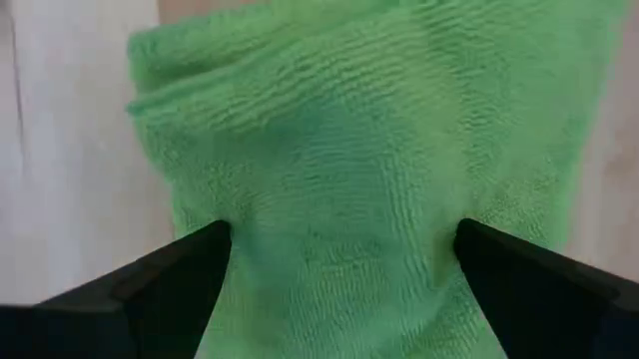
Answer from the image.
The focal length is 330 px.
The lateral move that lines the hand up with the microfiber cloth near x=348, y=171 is 0.1 cm to the left.
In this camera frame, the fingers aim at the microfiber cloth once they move up.
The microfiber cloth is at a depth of 10.6 cm.
